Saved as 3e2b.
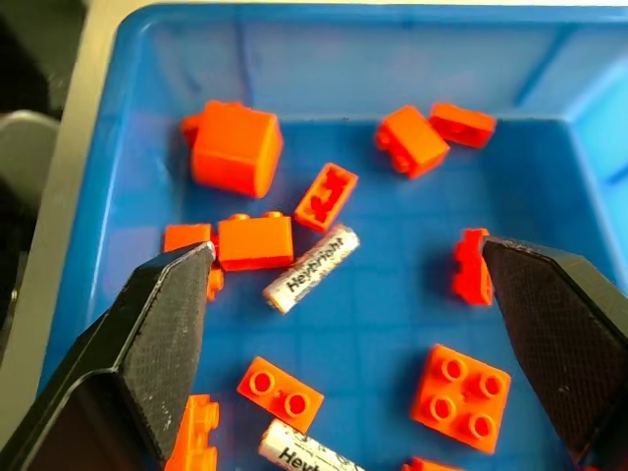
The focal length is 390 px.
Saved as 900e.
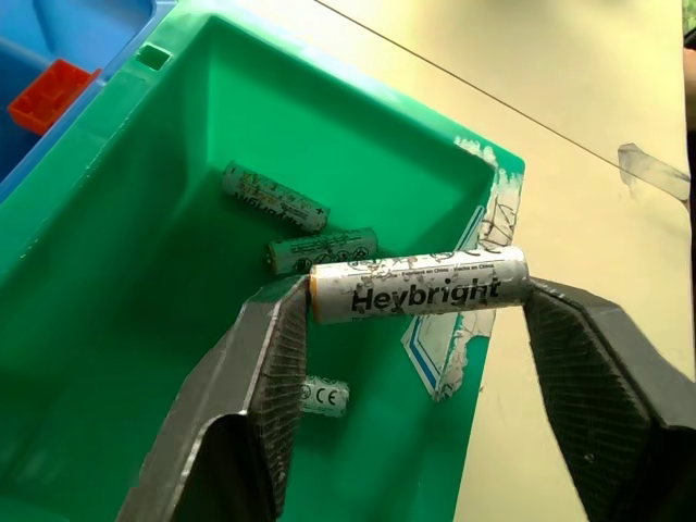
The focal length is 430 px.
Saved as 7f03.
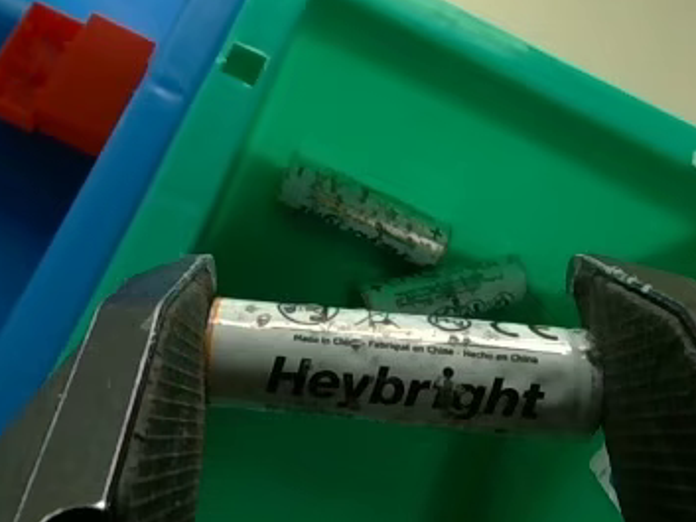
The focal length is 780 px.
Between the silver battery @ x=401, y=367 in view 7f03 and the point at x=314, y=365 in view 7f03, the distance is 0.010 metres.
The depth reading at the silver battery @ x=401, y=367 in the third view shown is 0.095 metres.
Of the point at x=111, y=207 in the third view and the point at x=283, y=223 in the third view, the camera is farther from the point at x=283, y=223 in the third view.
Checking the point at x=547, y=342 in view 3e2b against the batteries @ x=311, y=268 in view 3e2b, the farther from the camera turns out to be the batteries @ x=311, y=268 in view 3e2b.
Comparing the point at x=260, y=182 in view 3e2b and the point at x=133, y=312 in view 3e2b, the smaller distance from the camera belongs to the point at x=133, y=312 in view 3e2b.
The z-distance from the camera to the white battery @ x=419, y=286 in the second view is 0.098 metres.
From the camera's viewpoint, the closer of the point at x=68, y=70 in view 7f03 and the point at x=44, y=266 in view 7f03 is the point at x=44, y=266 in view 7f03.
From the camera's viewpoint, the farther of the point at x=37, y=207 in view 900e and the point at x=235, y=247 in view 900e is the point at x=235, y=247 in view 900e.
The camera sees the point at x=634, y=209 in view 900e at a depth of 0.290 metres.
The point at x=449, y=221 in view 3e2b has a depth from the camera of 0.187 metres.
